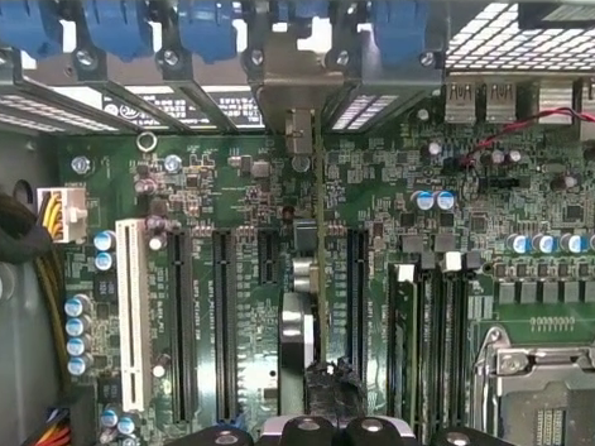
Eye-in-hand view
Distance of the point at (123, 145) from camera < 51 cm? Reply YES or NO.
YES
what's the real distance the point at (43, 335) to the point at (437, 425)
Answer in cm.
18.8 cm
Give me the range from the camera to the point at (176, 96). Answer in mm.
145 mm
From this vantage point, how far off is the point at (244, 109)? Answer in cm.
16.9 cm
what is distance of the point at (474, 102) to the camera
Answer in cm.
21.4 cm
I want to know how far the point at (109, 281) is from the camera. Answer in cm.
22.7 cm
